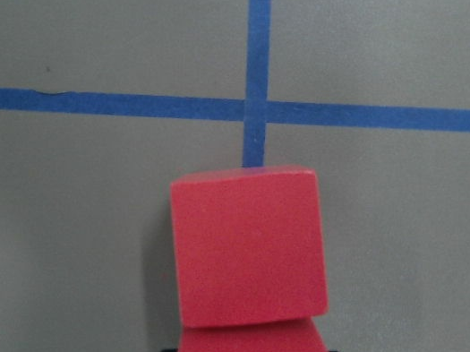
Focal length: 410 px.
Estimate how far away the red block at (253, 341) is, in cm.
13.8
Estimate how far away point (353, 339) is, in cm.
18.8
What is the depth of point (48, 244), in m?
0.19
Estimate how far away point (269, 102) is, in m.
0.19
